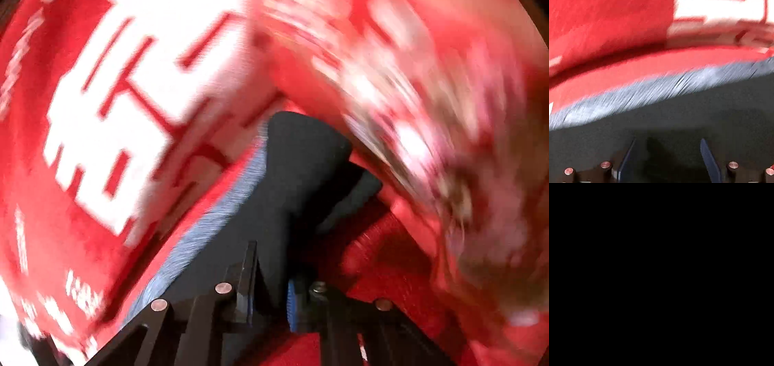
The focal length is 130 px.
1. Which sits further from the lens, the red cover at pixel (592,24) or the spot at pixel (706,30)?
Between the spot at pixel (706,30) and the red cover at pixel (592,24), the more distant from the lens is the spot at pixel (706,30).
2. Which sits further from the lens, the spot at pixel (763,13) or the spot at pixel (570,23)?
Between the spot at pixel (570,23) and the spot at pixel (763,13), the more distant from the lens is the spot at pixel (763,13).
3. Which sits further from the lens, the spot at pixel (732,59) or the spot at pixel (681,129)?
Between the spot at pixel (681,129) and the spot at pixel (732,59), the more distant from the lens is the spot at pixel (732,59).
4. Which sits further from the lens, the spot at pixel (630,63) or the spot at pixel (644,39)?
Between the spot at pixel (644,39) and the spot at pixel (630,63), the more distant from the lens is the spot at pixel (630,63).
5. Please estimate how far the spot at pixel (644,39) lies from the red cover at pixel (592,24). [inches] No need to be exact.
The spot at pixel (644,39) and the red cover at pixel (592,24) are 3 inches apart.
